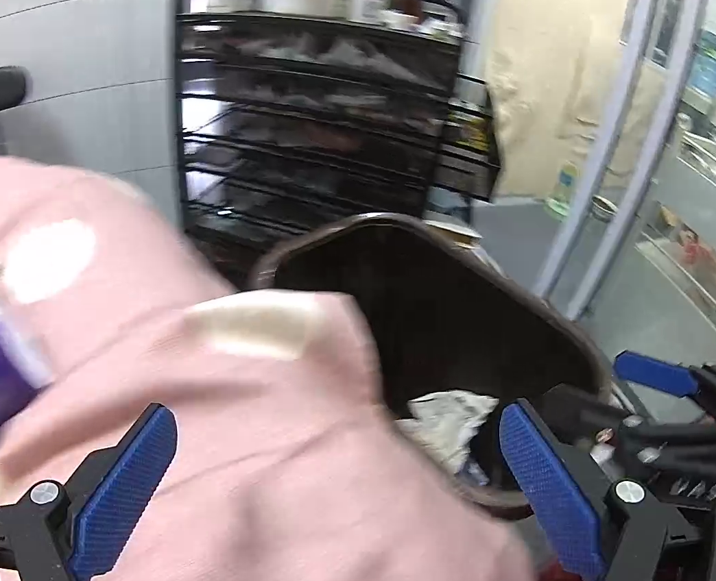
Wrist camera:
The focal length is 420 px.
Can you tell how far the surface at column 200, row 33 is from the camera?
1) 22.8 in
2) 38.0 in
1) 22.8 in
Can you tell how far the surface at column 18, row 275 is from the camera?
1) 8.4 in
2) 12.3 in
1) 8.4 in
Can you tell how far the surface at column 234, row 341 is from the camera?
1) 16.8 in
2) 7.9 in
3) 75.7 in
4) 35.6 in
2) 7.9 in
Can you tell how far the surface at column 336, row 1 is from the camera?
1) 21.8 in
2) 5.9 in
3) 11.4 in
1) 21.8 in
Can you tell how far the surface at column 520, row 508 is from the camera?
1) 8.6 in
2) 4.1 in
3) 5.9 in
1) 8.6 in
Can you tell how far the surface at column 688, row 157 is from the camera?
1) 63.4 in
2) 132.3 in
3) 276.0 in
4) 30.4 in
4) 30.4 in
